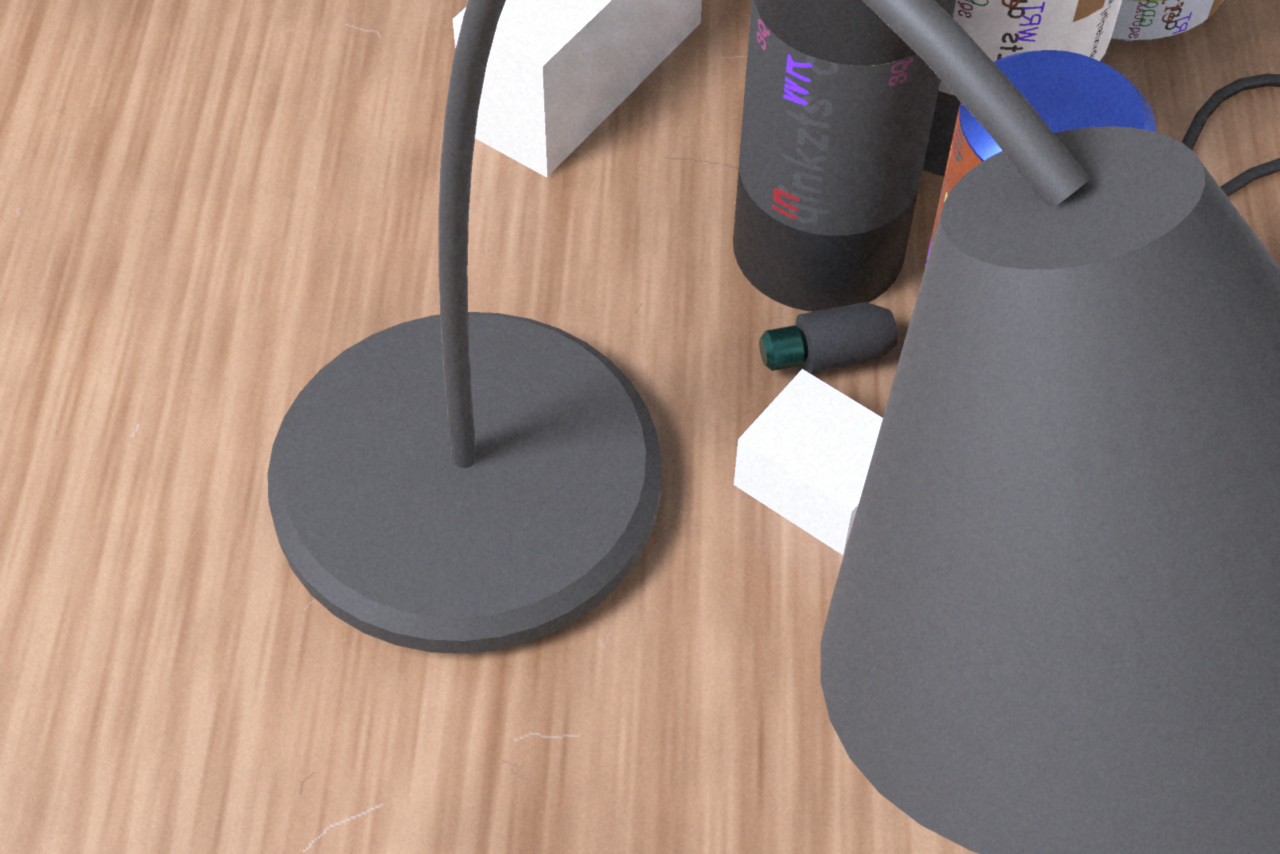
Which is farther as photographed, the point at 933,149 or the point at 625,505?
the point at 933,149

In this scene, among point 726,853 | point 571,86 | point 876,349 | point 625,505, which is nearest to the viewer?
point 726,853

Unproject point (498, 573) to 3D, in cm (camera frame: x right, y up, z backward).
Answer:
(-4.2, -4.3, -55.2)

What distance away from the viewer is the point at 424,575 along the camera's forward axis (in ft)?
1.81

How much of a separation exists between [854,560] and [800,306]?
12.17 inches

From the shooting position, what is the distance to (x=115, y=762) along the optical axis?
53.6 centimetres

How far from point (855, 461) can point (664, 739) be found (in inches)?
4.04

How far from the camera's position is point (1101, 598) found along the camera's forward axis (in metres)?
0.28

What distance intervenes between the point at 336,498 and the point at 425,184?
0.15 m

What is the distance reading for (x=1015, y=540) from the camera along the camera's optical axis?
287 mm

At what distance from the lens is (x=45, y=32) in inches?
27.74

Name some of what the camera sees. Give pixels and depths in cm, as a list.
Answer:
- block [810, 458]: 56.8 cm

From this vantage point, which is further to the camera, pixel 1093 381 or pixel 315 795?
pixel 315 795

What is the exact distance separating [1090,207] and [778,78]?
0.28m

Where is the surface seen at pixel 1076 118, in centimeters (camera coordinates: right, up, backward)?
(11.7, 8.3, -50.1)

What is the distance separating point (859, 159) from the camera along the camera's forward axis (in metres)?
0.57

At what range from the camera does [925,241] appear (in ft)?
2.13

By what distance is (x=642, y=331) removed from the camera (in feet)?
2.06
